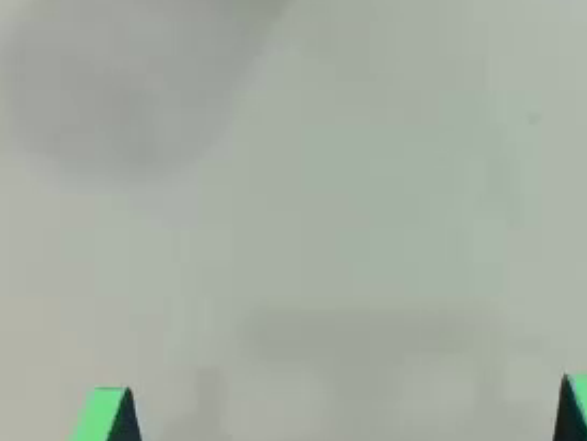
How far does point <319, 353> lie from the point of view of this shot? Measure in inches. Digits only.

10.4

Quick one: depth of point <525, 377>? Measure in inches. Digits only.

10.7

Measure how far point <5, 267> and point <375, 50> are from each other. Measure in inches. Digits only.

6.0

